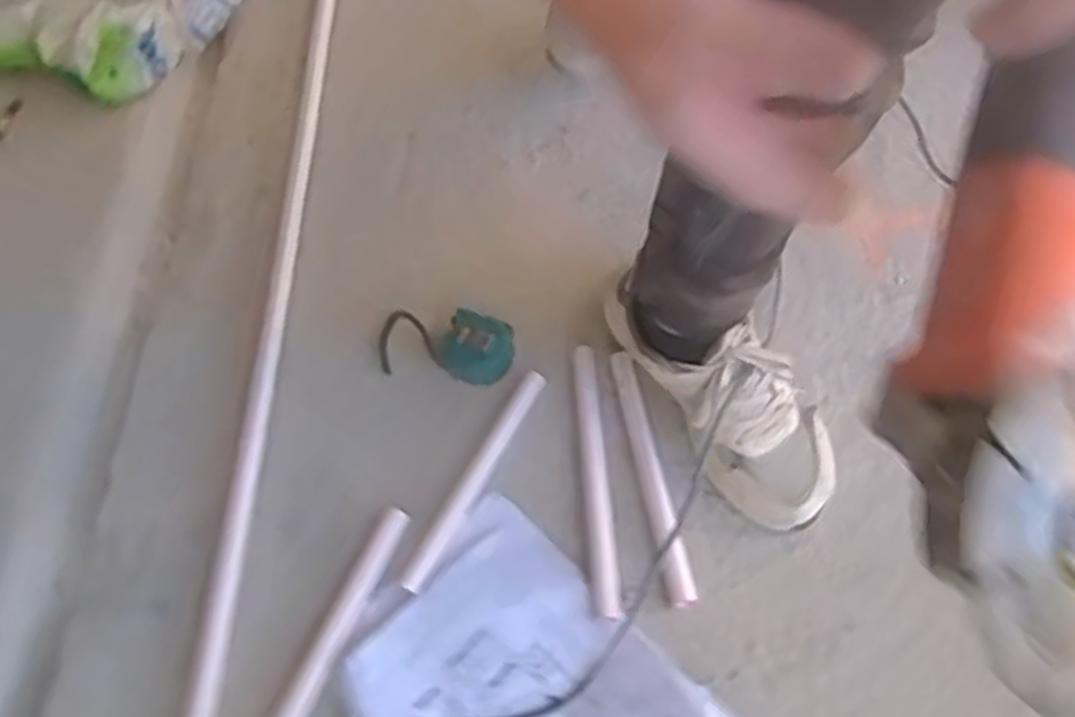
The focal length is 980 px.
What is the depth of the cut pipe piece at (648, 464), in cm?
87.7
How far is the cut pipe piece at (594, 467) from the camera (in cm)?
87.4
